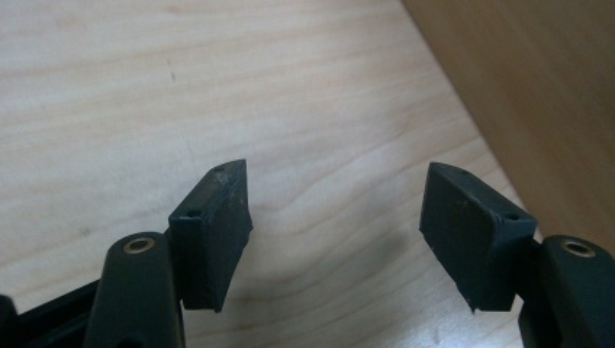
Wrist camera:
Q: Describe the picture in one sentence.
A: An open black gripper is held over a bare, pale wood-grain surface, with a darker brown area at the upper right.
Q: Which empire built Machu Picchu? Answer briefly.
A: The Inca Empire
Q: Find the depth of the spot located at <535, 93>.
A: About 10.2 cm.
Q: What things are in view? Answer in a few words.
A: Black gripper jaws, pale wood-grain surface, brown area
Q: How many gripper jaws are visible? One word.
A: Two
